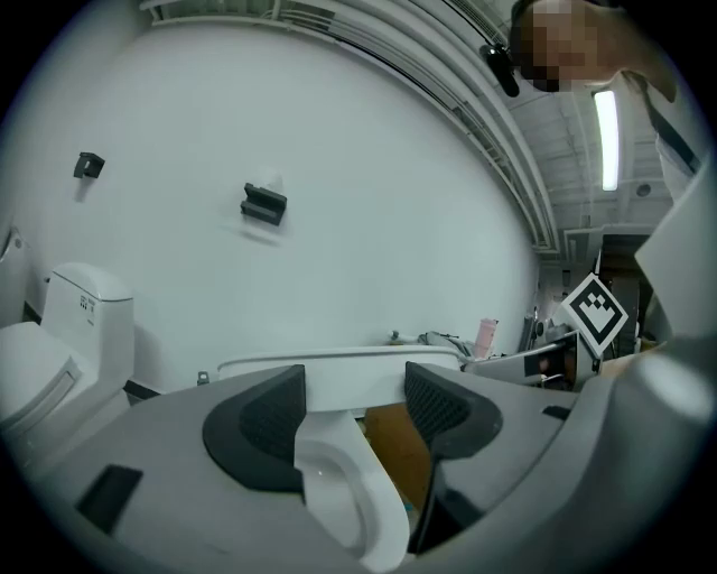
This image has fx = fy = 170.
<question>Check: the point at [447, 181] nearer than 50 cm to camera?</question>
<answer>no</answer>
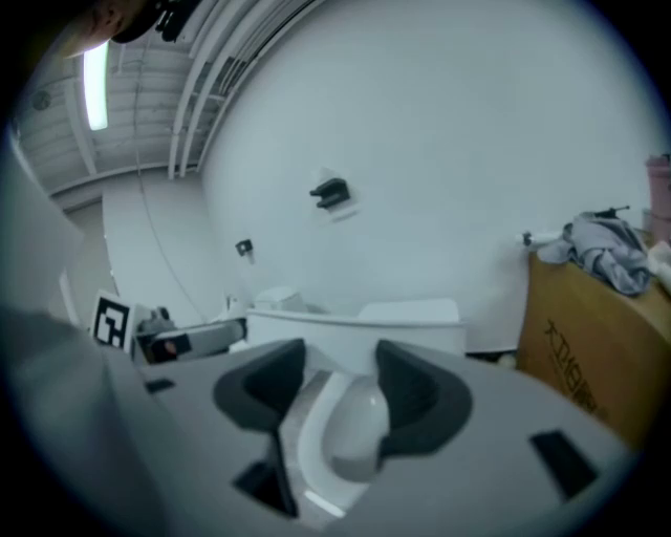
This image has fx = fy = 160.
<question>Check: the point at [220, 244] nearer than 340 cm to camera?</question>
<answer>yes</answer>
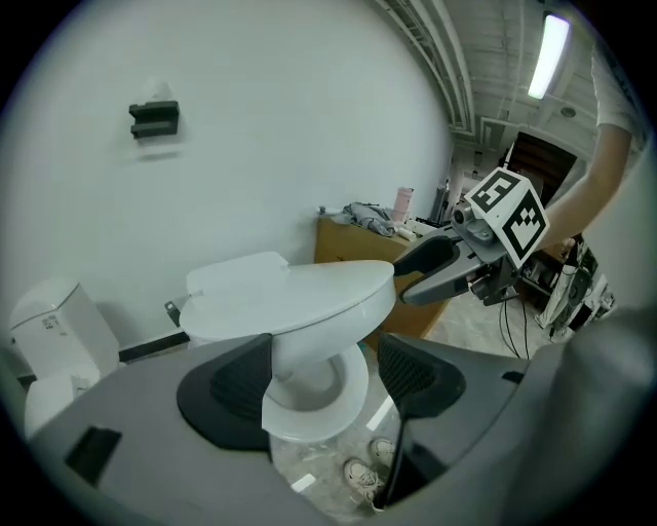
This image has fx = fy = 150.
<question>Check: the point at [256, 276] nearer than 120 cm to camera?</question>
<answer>yes</answer>
